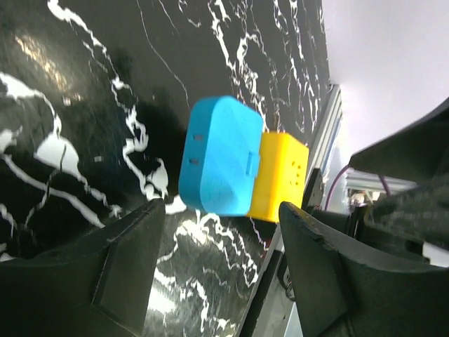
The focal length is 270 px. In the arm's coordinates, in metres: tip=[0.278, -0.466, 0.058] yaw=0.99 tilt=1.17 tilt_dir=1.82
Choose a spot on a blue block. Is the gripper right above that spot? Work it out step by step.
Blue block: pixel (220, 157)
Spot straight below the gripper: (220, 206)
Offset right in the image ≈ 0.000 m
Offset up in the image ≈ 0.027 m
Image right, in the arm's axes = (cos(yaw), sin(yaw)) = (cos(0.99), sin(0.99)) = (0.549, 0.836)
Image up, in the arm's axes = (-sin(yaw), cos(yaw)) = (-0.836, 0.549)
Move = offset right × image right + offset up × image up = 0.000 × (0.549, 0.836) + 0.027 × (-0.836, 0.549) = (-0.023, 0.015) m
Target = tip + move = (0.278, -0.466) + (-0.023, 0.015) = (0.255, -0.451) m
Distance to move = √((-0.023)² + 0.015²) = 0.027 m
Lined up (within 0.02 m)? 0.027 ≥ 0.02, so no
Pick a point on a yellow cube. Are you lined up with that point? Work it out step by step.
Yellow cube: pixel (284, 157)
Spot straight below the gripper: (220, 206)
Offset right in the image ≈ 0.052 m
Offset up in the image ≈ 0.025 m
Image right, in the arm's axes = (cos(yaw), sin(yaw)) = (cos(0.99), sin(0.99)) = (0.549, 0.836)
Image up, in the arm's axes = (-sin(yaw), cos(yaw)) = (-0.836, 0.549)
Move = offset right × image right + offset up × image up = 0.052 × (0.549, 0.836) + 0.025 × (-0.836, 0.549) = (0.008, 0.057) m
Target = tip + move = (0.278, -0.466) + (0.008, 0.057) = (0.286, -0.409) m
Distance to move = √(0.008² + 0.057²) = 0.058 m
Lined up (within 0.02 m)? 0.058 ≥ 0.02, so no
